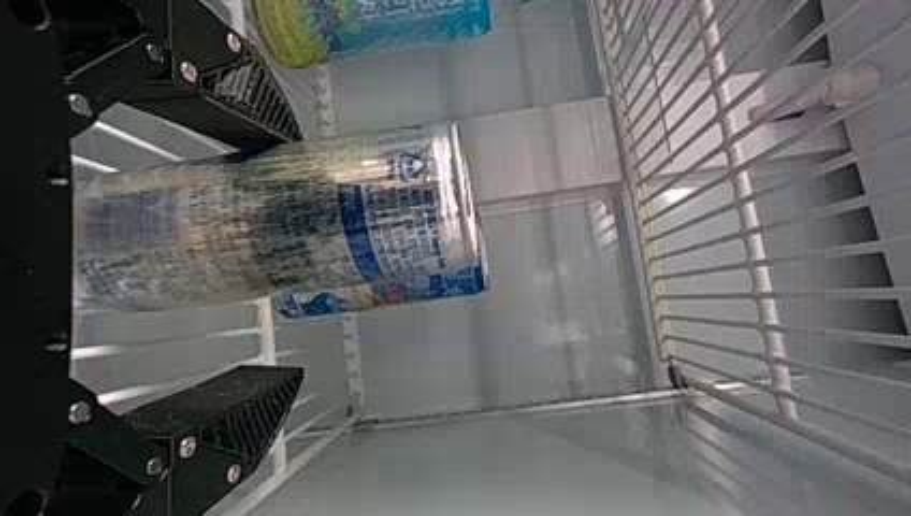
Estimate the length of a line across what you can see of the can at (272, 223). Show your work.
True span ≈ 4.5 cm
Opposite edges: (264, 153), (281, 288)
Span in the image = √((281 - 264)² + (288 - 153)²) = 136 px
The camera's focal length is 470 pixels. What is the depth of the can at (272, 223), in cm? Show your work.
Depth = focal length · true span / span in the image = 470 · 4.5 / 136 = 15.6 cm
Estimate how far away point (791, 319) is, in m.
0.414
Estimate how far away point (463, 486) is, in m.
0.246
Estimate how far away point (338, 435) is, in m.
0.363
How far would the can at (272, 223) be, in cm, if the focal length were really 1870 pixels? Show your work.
Depth = focal length · true span / span in the image = 1870 · 4.5 / 136 = 61.9 cm
